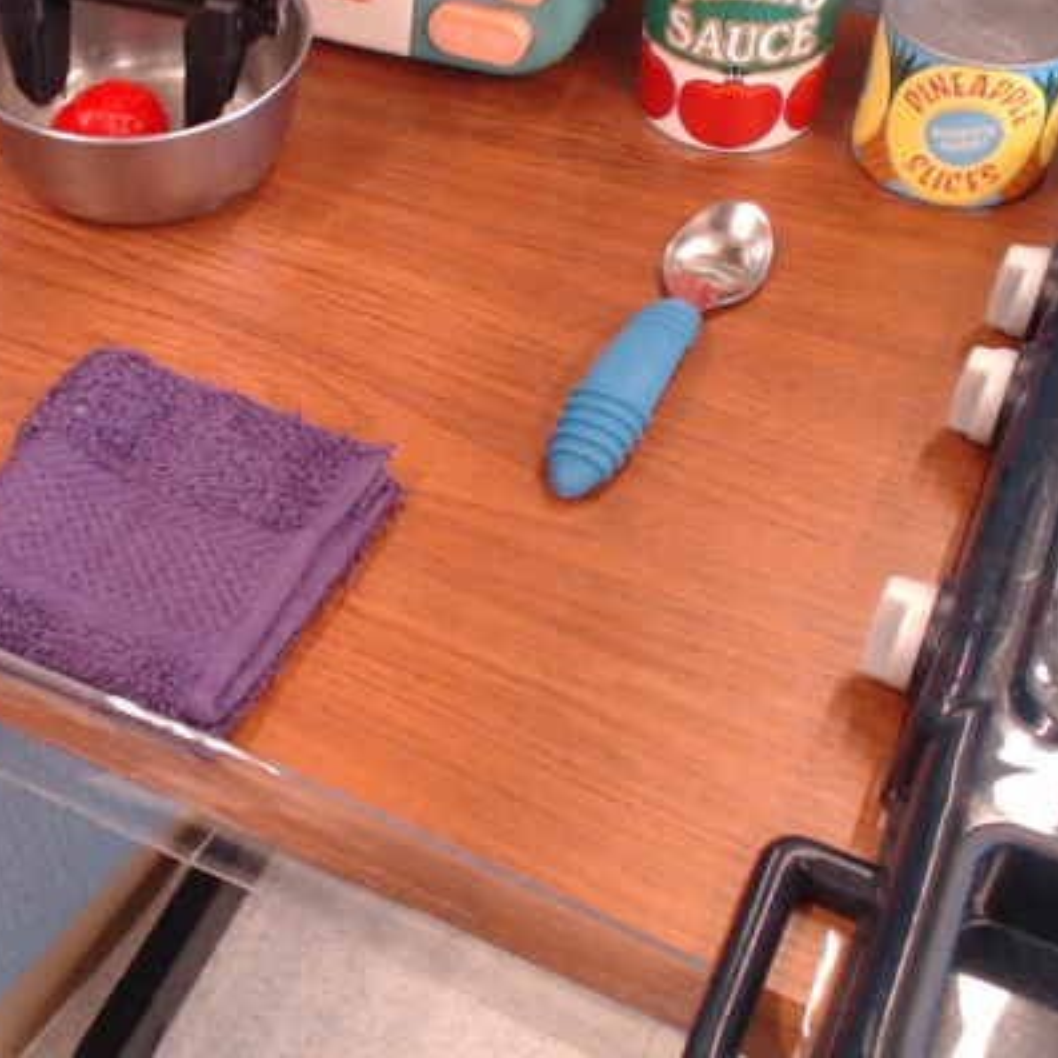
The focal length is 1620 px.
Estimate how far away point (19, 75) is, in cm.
53.4
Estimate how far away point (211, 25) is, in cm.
50.6
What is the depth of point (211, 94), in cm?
52.3
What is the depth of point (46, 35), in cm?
53.2
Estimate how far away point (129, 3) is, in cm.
51.8
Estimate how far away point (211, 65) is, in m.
0.515
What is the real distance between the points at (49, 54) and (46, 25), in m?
0.012
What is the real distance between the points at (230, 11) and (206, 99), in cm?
3.4
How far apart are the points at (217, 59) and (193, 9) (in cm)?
1.8
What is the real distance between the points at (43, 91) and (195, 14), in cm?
6.9
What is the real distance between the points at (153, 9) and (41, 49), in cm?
4.2
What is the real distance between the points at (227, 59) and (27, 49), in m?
0.067
